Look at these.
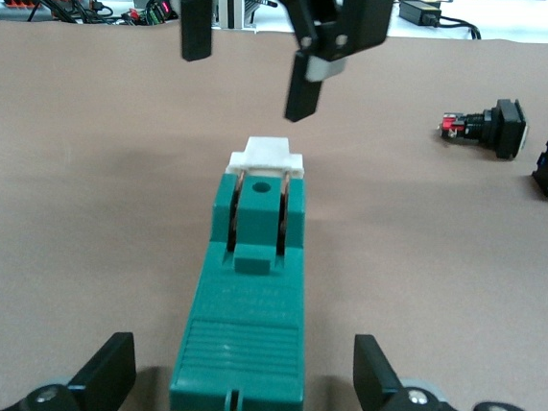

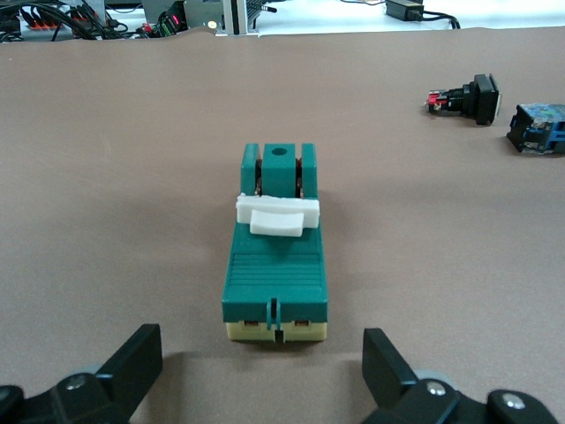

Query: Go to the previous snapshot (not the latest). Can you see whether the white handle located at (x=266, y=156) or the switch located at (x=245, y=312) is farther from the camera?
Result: The white handle
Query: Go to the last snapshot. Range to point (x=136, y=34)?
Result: ~69.5 cm
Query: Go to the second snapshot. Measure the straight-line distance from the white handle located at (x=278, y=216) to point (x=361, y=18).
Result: ~79.1 cm
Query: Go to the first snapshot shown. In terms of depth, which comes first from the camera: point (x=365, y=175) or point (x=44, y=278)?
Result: Point (x=44, y=278)
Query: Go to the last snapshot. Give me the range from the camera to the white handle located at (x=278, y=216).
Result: ~15.3 cm
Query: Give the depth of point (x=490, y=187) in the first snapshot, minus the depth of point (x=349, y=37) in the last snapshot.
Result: -34.4 cm
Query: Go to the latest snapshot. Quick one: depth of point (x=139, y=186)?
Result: ~25.6 cm
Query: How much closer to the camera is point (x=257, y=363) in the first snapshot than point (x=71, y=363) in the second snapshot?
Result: 2.5 cm
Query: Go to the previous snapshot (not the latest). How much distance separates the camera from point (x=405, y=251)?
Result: ~21.5 cm
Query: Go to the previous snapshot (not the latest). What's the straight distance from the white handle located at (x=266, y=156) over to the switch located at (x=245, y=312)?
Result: ~9.1 cm
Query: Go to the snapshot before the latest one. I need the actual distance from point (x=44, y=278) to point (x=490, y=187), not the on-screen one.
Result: ~29.5 cm
